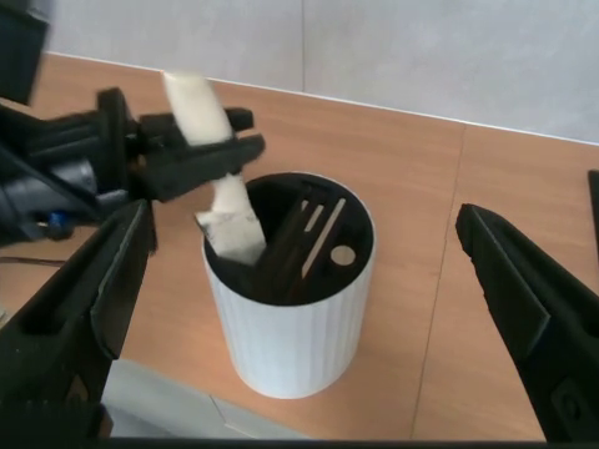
what's the real distance the spot at pixel column 441, row 354 to the spot at pixel column 59, row 28 Roughly 105.8 cm.
Estimate the true distance between the spot at pixel column 365, row 110 and the spot at pixel column 302, row 147. It's about 14.1 cm.
does the spot at pixel column 441, row 354 sit further than 70 cm away from the lens nope
Report the point-to-point distance between the spot at pixel column 401, row 237 and the spot at pixel column 412, row 399. Roughly 23.5 cm.
What is the depth value of the spot at pixel column 365, row 110? Somewhere near 78.1 cm.
Where along the depth axis is the spot at pixel column 412, row 399, counting from the camera? It's 44.8 cm away.
